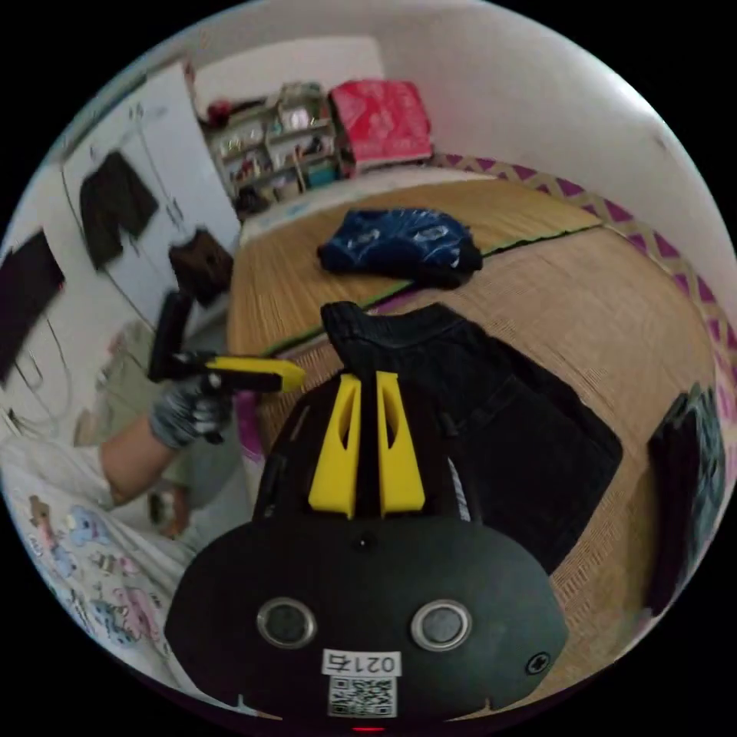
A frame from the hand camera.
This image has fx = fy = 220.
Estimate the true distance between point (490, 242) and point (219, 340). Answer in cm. Approximately 232cm.
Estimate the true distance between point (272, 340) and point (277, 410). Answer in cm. Approximately 18cm.
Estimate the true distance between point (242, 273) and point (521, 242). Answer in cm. Approximately 103cm.
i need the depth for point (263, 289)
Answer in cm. Maybe 60cm.
